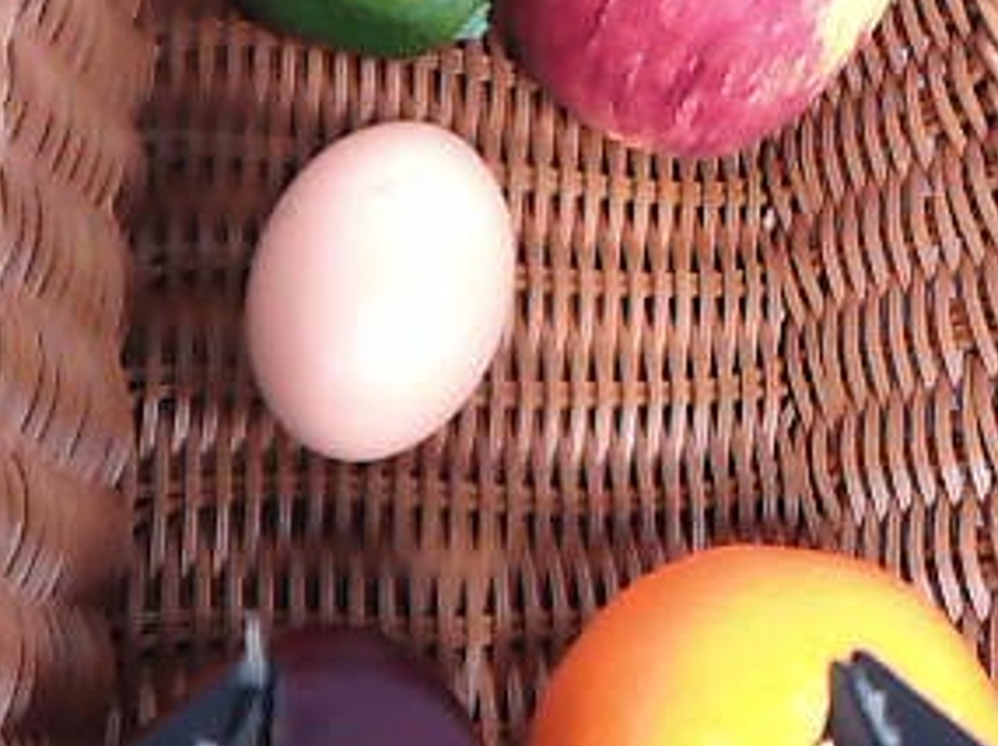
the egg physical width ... 44 mm
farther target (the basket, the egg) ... the basket
